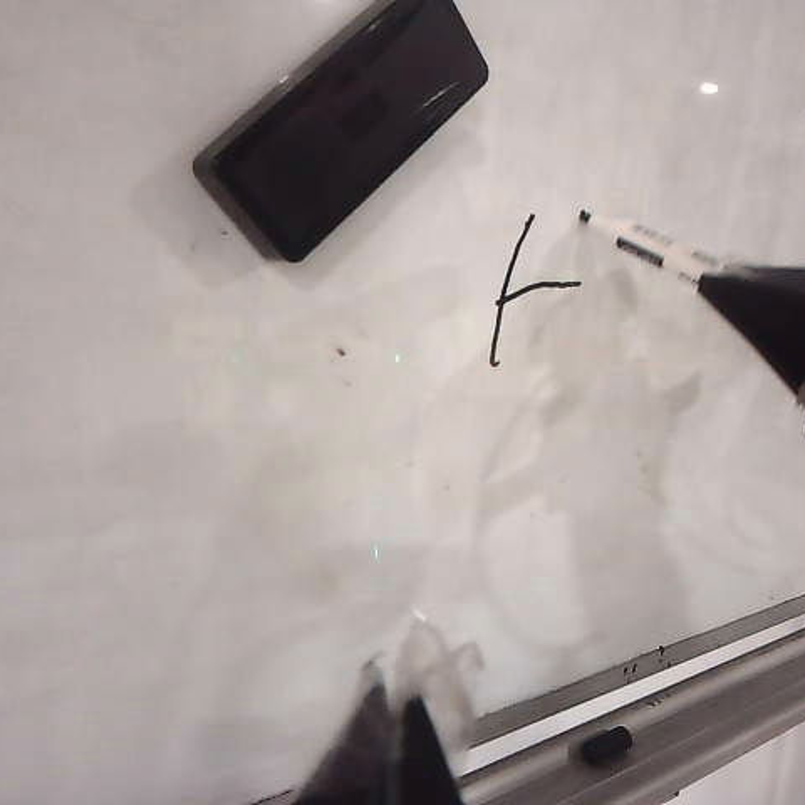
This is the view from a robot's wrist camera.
The distance separating the black eraser at (341, 124) from the fingertips is 25 centimetres.
The remaining forward travel before the fingers are even with the black strokes at (502, 301) is 31 centimetres.
The lateral move that lines the hand up with the black strokes at (502, 301) is 3 centimetres to the right.
